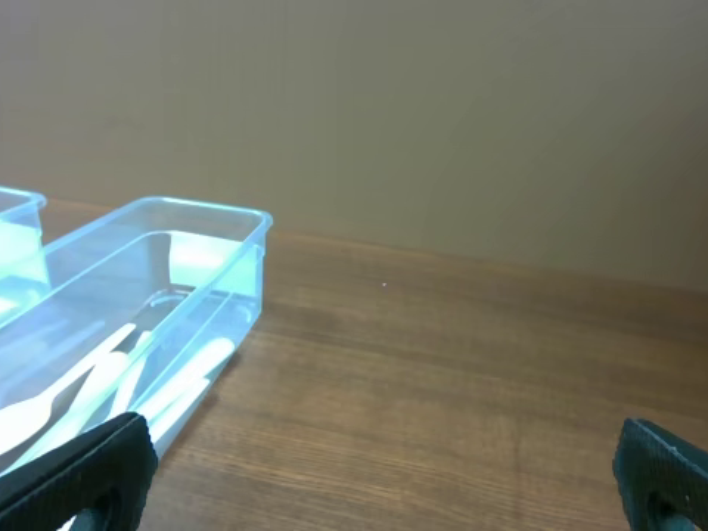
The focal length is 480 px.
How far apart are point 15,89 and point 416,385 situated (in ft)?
2.134

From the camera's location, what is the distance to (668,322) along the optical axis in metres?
0.516

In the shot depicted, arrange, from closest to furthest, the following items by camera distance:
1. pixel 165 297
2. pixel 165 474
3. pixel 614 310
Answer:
pixel 165 474 → pixel 165 297 → pixel 614 310

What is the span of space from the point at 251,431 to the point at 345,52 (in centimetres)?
42.0

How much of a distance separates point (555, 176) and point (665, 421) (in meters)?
0.300

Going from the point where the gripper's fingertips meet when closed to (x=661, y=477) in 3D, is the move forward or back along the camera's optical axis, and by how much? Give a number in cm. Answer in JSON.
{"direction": "back", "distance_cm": 1.8}

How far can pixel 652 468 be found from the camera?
3.13 inches

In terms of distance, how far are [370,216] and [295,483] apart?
15.25 inches

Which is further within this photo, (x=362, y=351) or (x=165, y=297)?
(x=165, y=297)

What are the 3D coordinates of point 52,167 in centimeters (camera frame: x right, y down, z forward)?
(-42.3, -13.8, 69.5)

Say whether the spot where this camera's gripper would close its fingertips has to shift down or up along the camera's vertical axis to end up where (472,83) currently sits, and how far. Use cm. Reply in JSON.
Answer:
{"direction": "up", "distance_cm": 24.1}

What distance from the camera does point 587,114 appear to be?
52.3 cm

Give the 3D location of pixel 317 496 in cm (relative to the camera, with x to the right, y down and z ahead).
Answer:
(-2.2, 14.3, 29.8)

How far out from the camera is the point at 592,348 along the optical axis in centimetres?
46.1

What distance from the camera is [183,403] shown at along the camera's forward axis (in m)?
0.350

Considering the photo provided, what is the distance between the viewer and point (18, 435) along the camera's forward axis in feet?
1.055

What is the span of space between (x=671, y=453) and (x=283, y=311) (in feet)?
1.392

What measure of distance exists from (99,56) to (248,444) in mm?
530

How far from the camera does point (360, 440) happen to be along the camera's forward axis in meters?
0.340

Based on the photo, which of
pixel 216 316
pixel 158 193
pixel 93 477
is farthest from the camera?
pixel 158 193

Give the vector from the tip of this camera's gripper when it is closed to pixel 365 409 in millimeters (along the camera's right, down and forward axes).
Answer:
(3, 76, 274)

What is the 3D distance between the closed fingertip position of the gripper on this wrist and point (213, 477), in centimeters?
25.2

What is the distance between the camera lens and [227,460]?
319 mm

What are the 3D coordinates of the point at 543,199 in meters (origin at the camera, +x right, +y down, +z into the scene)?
(0.234, -0.081, 0.575)

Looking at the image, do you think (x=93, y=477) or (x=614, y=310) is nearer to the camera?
(x=93, y=477)

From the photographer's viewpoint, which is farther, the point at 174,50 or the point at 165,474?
the point at 174,50

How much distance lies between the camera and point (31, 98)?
2.144 feet
